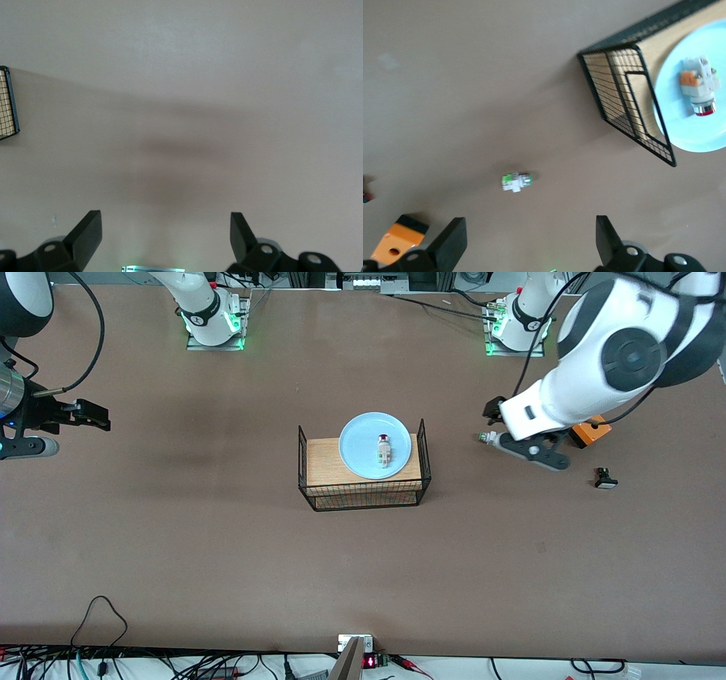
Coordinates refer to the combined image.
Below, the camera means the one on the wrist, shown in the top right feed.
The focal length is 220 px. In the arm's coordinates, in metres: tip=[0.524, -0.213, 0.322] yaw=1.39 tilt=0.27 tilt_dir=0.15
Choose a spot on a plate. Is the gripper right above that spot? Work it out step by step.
Plate: pixel (686, 134)
Going straight down, the gripper lands at: (527, 116)
Offset right in the picture ≈ 0.245 m
Offset up in the picture ≈ 0.003 m
Picture right, in the arm's axes = (cos(yaw), sin(yaw)) = (cos(1.39), sin(1.39)) = (0.180, 0.984)
Picture up, in the arm's axes = (-sin(yaw), cos(yaw)) = (-0.984, 0.180)
Move = offset right × picture right + offset up × picture up = 0.245 × (0.180, 0.984) + 0.003 × (-0.984, 0.180) = (0.041, 0.242) m
Goal = tip + move = (0.524, -0.213) + (0.041, 0.242) = (0.565, 0.029) m
Length of the move = √(0.041² + 0.242²) = 0.245 m
Lined up (within 0.02 m)? 0.245 ≥ 0.02, so no
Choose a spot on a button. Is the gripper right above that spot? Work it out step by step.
Button: pixel (698, 88)
Going straight down, the gripper lands at: (527, 116)
Offset right in the picture ≈ 0.226 m
Offset up in the picture ≈ 0.077 m
Picture right, in the arm's axes = (cos(yaw), sin(yaw)) = (cos(1.39), sin(1.39)) = (0.180, 0.984)
Picture up, in the arm's axes = (-sin(yaw), cos(yaw)) = (-0.984, 0.180)
Move = offset right × picture right + offset up × picture up = 0.226 × (0.180, 0.984) + 0.077 × (-0.984, 0.180) = (-0.035, 0.236) m
Goal = tip + move = (0.524, -0.213) + (-0.035, 0.236) = (0.489, 0.023) m
Length of the move = √((-0.035)² + 0.236²) = 0.239 m
Lined up (within 0.02 m)? 0.239 ≥ 0.02, so no
